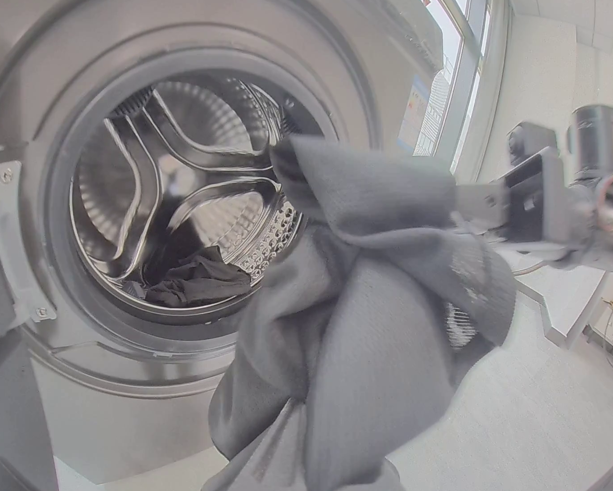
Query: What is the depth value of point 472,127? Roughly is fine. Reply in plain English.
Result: Roughly 162 cm.
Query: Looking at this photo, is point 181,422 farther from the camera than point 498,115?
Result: no
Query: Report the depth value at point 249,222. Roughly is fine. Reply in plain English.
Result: I'd say 58 cm.
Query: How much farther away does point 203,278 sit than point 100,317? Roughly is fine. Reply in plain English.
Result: 16 cm.
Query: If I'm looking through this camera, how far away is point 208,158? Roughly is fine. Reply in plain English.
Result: It's about 43 cm away.
